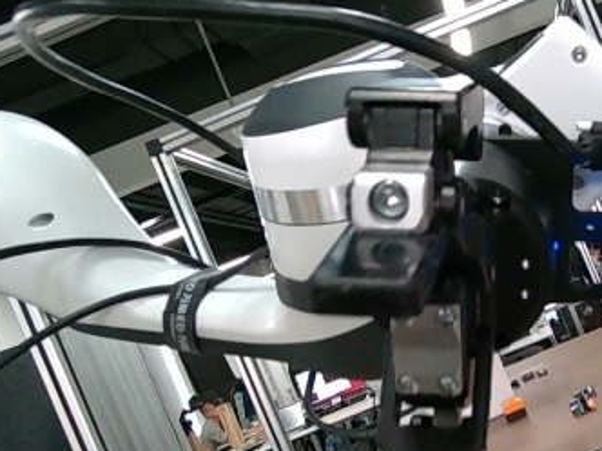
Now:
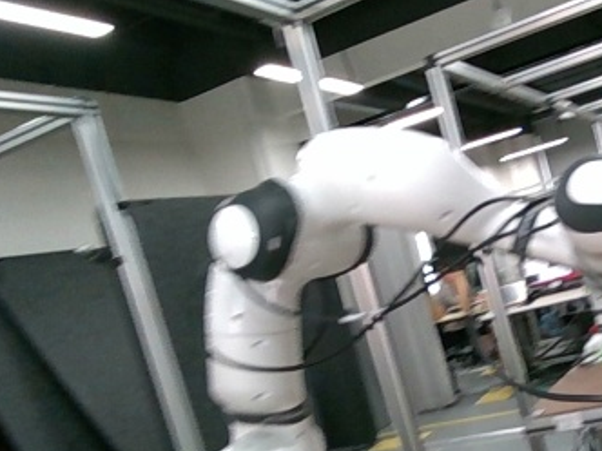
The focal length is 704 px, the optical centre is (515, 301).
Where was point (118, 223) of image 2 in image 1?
out of view
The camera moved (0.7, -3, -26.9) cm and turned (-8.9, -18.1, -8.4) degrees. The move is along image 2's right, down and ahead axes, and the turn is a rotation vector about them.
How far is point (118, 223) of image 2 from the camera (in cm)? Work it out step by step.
In image 1: out of view, so can't triangulate
Depth by eye ≈ 167.0 cm
